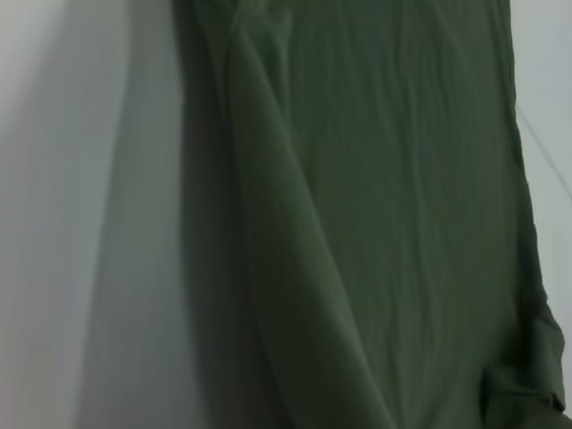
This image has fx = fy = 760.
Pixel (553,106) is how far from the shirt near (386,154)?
Approx. 0.547 m
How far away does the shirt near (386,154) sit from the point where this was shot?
Approx. 0.426 m
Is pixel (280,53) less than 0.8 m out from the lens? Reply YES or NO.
YES
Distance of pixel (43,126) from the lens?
Approx. 0.209 m
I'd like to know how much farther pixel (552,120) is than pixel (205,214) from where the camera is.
Approx. 0.621 m
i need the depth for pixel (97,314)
Approx. 0.218 m
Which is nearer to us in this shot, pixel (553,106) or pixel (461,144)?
Pixel (461,144)
